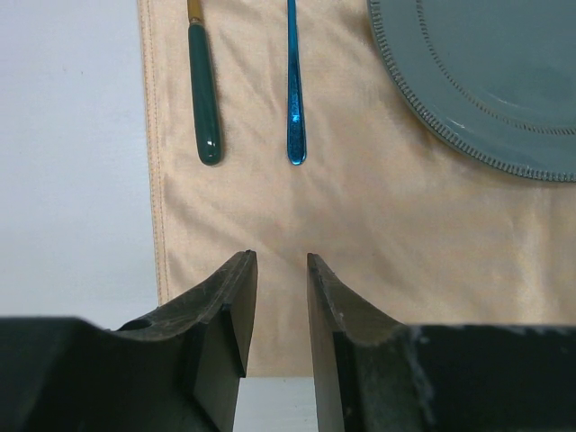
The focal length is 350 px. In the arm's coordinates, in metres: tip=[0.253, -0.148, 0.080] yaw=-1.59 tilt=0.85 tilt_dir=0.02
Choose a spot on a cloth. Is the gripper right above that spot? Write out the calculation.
Cloth: pixel (441, 238)
Where the gripper would land: (290, 240)
Offset right in the image ≈ 0.090 m
Offset up in the image ≈ 0.003 m
Image right, in the arm's axes = (cos(yaw), sin(yaw)) = (cos(-1.59), sin(-1.59)) = (-0.019, -1.000)
Image up, in the arm's axes = (-sin(yaw), cos(yaw)) = (1.000, -0.019)
Move = offset right · image right + offset up · image up = 0.090 · (-0.019, -1.000) + 0.003 · (1.000, -0.019) = (0.001, -0.090) m
New position = tip + move = (0.253, -0.148) + (0.001, -0.090) = (0.254, -0.238) m
Length of the move = √(0.001² + (-0.090)²) = 0.090 m
Lined up (within 0.02 m)? 0.090 ≥ 0.02, so no
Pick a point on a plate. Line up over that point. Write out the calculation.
Plate: pixel (484, 69)
Where the gripper would land: (290, 240)
Offset right in the image ≈ 0.109 m
Offset up in the image ≈ 0.099 m
Image right, in the arm's axes = (cos(yaw), sin(yaw)) = (cos(-1.59), sin(-1.59)) = (-0.019, -1.000)
Image up, in the arm's axes = (-sin(yaw), cos(yaw)) = (1.000, -0.019)
Move = offset right · image right + offset up · image up = 0.109 · (-0.019, -1.000) + 0.099 · (1.000, -0.019) = (0.097, -0.111) m
New position = tip + move = (0.253, -0.148) + (0.097, -0.111) = (0.350, -0.259) m
Length of the move = √(0.097² + (-0.111)²) = 0.147 m
Lined up already (within 0.02 m)? 0.147 ≥ 0.02, so no
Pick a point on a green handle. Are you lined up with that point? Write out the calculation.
Green handle: pixel (207, 116)
Where the gripper would land: (290, 240)
Offset right in the image ≈ -0.048 m
Offset up in the image ≈ 0.073 m
Image right, in the arm's axes = (cos(yaw), sin(yaw)) = (cos(-1.59), sin(-1.59)) = (-0.019, -1.000)
Image up, in the arm's axes = (-sin(yaw), cos(yaw)) = (1.000, -0.019)
Move = offset right · image right + offset up · image up = -0.048 · (-0.019, -1.000) + 0.073 · (1.000, -0.019) = (0.074, 0.047) m
New position = tip + move = (0.253, -0.148) + (0.074, 0.047) = (0.327, -0.101) m
Length of the move = √(0.074² + 0.047²) = 0.088 m
Lined up (within 0.02 m)? 0.088 ≥ 0.02, so no
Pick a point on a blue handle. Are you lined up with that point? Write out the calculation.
Blue handle: pixel (297, 130)
Where the gripper would land: (290, 240)
Offset right in the image ≈ 0.004 m
Offset up in the image ≈ 0.066 m
Image right, in the arm's axes = (cos(yaw), sin(yaw)) = (cos(-1.59), sin(-1.59)) = (-0.019, -1.000)
Image up, in the arm's axes = (-sin(yaw), cos(yaw)) = (1.000, -0.019)
Move = offset right · image right + offset up · image up = 0.004 · (-0.019, -1.000) + 0.066 · (1.000, -0.019) = (0.066, -0.005) m
New position = tip + move = (0.253, -0.148) + (0.066, -0.005) = (0.319, -0.153) m
Length of the move = √(0.066² + (-0.005)²) = 0.066 m
Lined up (within 0.02 m)? 0.066 ≥ 0.02, so no
